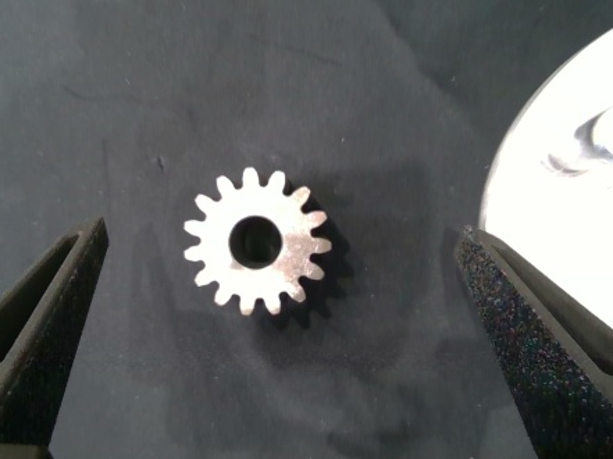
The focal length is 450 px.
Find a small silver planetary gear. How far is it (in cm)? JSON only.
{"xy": [255, 249], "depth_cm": 15.2}
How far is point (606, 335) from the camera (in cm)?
8.4
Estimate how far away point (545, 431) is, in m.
0.086
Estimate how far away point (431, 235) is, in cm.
14.5
